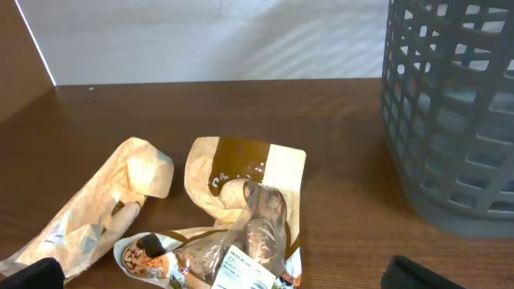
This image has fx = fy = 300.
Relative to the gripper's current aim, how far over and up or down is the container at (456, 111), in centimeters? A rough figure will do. 16 right and 1 up
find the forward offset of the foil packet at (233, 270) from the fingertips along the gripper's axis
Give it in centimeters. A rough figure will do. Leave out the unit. 9
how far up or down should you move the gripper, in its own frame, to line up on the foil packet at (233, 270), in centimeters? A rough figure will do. 9 down
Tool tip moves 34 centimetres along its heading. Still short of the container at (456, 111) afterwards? No.
